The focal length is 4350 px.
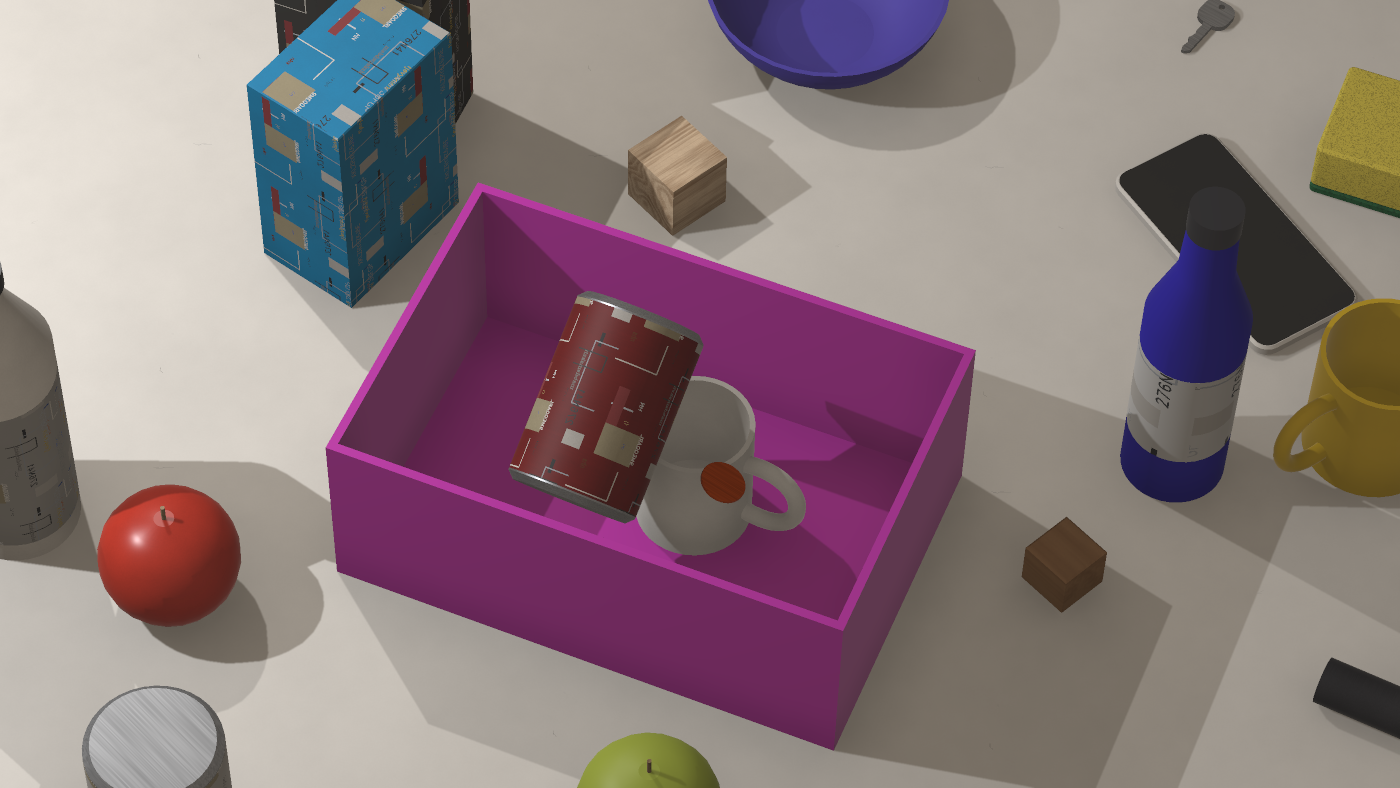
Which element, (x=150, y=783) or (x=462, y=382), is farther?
(x=462, y=382)

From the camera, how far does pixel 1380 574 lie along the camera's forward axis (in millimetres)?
2452

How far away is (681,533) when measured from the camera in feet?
7.982

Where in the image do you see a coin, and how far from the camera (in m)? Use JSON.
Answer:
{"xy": [722, 482], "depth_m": 2.377}

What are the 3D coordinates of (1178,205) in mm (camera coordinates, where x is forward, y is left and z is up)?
(2597, -286, 113)

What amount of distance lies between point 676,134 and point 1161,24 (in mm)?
329

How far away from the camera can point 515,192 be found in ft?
8.548

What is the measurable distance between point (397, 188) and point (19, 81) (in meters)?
0.282

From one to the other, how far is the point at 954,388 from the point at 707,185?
270 mm

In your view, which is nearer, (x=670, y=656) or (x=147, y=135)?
(x=670, y=656)

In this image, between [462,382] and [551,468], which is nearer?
[551,468]

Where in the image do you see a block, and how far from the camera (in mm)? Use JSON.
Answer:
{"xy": [1064, 564], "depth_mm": 2414}

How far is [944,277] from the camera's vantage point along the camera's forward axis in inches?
101.28

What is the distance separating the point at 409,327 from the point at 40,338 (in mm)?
206

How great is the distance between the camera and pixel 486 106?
8.676ft

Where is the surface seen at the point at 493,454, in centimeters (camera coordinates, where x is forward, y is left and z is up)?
(248.8, 11.8, -3.5)

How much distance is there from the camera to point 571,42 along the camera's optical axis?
2676 millimetres

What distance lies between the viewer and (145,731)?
225.0cm

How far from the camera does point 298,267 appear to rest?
2.559 m
